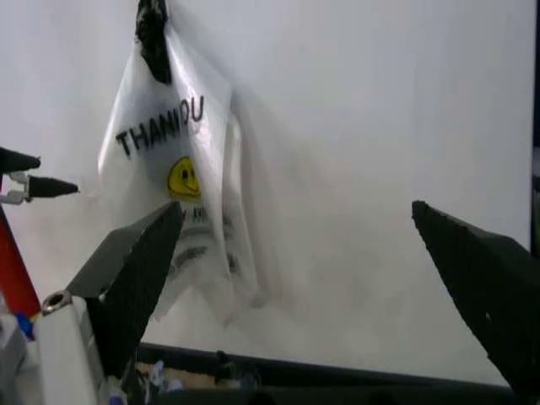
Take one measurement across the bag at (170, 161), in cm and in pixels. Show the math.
Actual size ≈ 24.6 cm
Opposite edges: (98, 170), (240, 154)
Apparent size = √((240 - 98)² + (170 - 154)²) = 143 px
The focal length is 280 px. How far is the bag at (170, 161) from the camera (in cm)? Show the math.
Distance = focal length × actual size / apparent size = 280 × 24.6 / 143 = 48.2 cm
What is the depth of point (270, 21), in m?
0.415
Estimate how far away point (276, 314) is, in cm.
54.7
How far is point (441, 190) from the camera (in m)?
0.383
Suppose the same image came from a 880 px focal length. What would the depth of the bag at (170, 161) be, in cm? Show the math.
Distance = focal length × actual size / apparent size = 880 × 24.6 / 143 = 151.4 cm
